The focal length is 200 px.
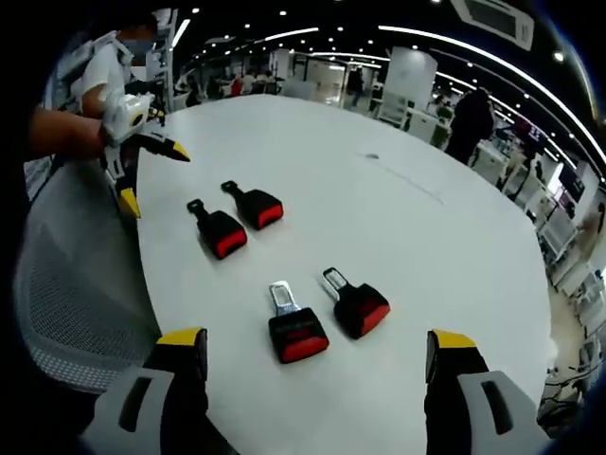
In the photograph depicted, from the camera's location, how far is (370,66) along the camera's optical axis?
3078mm

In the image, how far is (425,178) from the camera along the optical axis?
1.729ft

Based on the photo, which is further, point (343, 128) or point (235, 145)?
point (343, 128)

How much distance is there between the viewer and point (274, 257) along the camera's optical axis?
271 millimetres

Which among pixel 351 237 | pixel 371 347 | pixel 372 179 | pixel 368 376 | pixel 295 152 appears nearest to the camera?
pixel 368 376

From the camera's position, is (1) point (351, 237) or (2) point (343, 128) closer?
(1) point (351, 237)

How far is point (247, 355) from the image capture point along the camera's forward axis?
0.573ft

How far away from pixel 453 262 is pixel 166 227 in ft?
1.69

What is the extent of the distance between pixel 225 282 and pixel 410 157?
723mm

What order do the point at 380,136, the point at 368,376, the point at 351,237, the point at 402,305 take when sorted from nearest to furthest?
the point at 368,376, the point at 402,305, the point at 351,237, the point at 380,136

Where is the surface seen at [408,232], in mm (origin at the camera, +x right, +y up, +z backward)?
(182, 4, -336)

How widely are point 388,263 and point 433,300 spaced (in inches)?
3.56

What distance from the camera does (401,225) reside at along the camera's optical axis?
350 mm

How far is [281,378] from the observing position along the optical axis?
0.16 metres

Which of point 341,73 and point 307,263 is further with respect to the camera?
point 341,73

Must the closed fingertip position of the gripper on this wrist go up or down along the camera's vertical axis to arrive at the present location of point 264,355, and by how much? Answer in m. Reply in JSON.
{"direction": "down", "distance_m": 0.064}

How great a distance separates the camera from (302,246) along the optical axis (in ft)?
0.95

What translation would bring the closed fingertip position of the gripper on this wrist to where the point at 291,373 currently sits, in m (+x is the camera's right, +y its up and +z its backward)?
(-0.022, -0.079, -0.041)

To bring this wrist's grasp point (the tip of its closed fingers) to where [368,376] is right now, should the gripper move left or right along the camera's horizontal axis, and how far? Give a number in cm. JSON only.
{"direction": "right", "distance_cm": 5.9}

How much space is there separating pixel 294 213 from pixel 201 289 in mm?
194

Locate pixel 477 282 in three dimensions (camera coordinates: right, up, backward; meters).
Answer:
(0.309, -0.089, -0.264)

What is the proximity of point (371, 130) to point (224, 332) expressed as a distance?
1.00m

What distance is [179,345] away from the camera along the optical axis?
76mm

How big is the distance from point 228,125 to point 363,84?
13.838 ft

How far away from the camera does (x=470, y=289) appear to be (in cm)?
25.3

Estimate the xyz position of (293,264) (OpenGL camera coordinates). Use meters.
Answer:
(-0.021, -0.040, -0.265)

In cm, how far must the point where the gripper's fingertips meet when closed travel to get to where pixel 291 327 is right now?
6.7
